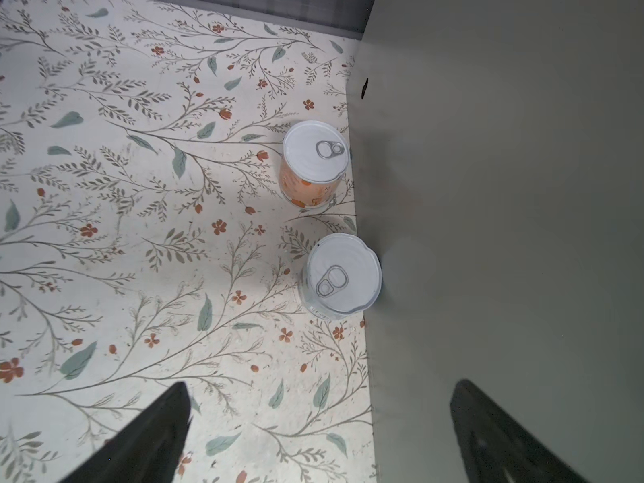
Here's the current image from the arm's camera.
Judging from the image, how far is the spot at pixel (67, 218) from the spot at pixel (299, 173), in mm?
245 millimetres
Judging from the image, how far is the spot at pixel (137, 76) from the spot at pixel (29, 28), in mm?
137 millimetres
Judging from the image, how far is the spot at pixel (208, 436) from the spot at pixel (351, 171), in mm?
321 millimetres
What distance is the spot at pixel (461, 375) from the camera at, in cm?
16.8 centimetres
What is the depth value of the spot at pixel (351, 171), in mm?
375 millimetres
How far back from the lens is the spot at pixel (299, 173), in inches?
11.3 inches
